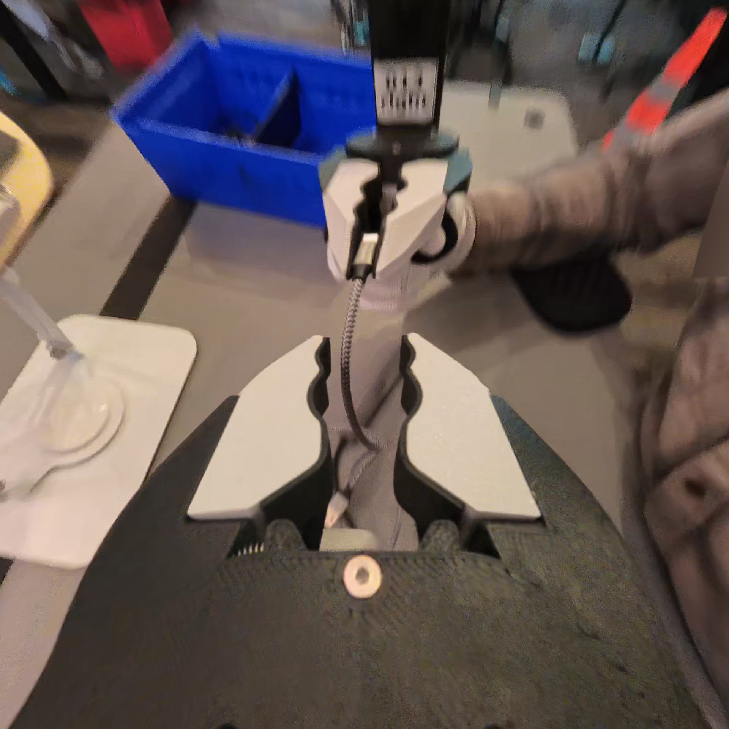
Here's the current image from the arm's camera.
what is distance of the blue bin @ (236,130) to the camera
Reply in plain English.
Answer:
About 495mm from the camera.
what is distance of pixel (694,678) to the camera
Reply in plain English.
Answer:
About 239mm from the camera.
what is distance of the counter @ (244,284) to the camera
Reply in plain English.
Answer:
About 379mm from the camera.
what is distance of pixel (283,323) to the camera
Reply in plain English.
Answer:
About 359mm from the camera.
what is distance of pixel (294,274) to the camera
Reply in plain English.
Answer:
About 389mm from the camera.
